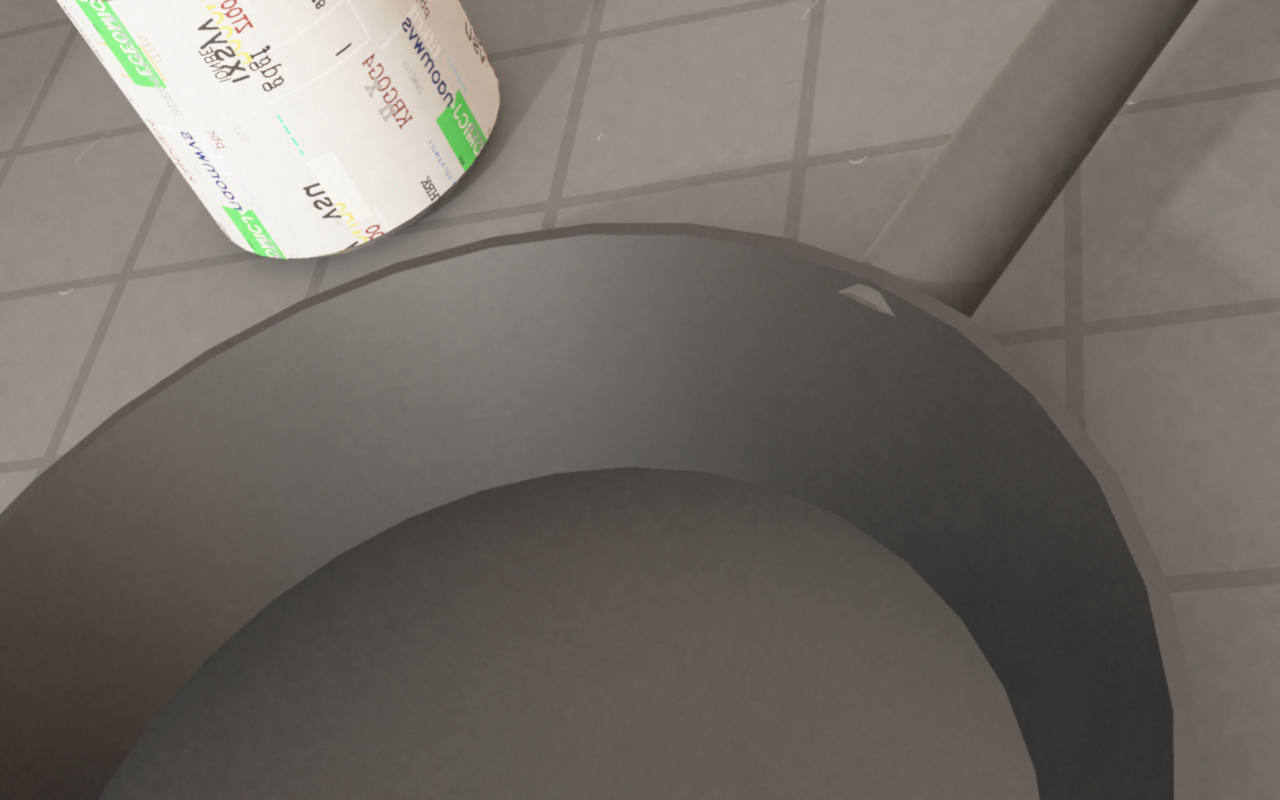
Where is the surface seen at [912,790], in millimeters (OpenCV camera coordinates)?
(44, 63, 303)

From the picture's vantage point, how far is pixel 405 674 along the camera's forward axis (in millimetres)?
355

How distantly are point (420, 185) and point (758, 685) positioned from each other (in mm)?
166

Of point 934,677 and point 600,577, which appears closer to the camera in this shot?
point 934,677

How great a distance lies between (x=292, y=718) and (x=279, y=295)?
0.418 ft

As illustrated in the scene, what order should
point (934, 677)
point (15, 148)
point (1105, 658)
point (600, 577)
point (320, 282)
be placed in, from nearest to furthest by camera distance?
1. point (1105, 658)
2. point (934, 677)
3. point (600, 577)
4. point (320, 282)
5. point (15, 148)

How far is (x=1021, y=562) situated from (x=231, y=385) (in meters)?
0.161

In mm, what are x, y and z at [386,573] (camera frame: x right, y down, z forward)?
(-51, 35, 374)

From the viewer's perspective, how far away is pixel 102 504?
1.204 ft

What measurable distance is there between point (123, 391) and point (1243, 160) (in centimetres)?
25.8

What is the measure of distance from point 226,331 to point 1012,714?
22.4 centimetres

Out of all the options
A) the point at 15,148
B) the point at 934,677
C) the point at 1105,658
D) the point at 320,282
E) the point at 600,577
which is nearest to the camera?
the point at 1105,658

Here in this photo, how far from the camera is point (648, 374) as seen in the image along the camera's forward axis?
359 millimetres

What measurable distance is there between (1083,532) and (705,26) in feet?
0.706

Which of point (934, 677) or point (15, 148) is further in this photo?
point (15, 148)

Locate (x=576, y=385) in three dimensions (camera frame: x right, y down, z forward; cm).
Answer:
(-1.2, -0.3, 36.6)

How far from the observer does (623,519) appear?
0.361 meters

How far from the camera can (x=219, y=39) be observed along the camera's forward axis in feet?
1.302

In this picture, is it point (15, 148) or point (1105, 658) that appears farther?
point (15, 148)

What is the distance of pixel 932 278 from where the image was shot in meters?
0.320

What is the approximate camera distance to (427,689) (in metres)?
0.351

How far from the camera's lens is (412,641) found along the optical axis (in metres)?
0.360

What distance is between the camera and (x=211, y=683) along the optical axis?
371mm
